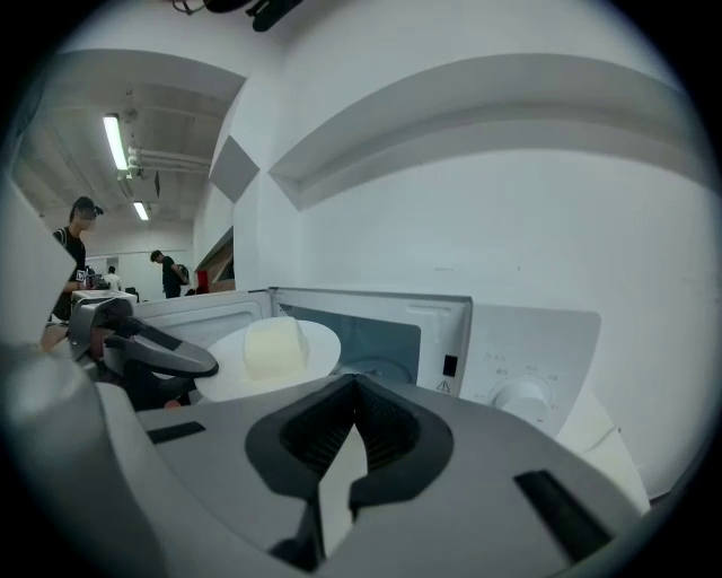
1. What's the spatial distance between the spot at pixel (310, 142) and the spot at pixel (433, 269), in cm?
The 3D distance between the spot at pixel (310, 142) and the spot at pixel (433, 269) comes to 55.8 centimetres.
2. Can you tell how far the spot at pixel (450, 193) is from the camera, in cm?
From the lens, the spot at pixel (450, 193) is about 36.1 centimetres away.
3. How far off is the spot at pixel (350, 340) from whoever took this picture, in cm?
Along the camera's viewing axis, the spot at pixel (350, 340) is 51.3 centimetres out.
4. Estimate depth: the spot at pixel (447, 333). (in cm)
The distance between the lens and the spot at pixel (447, 333) is 14.0 centimetres.
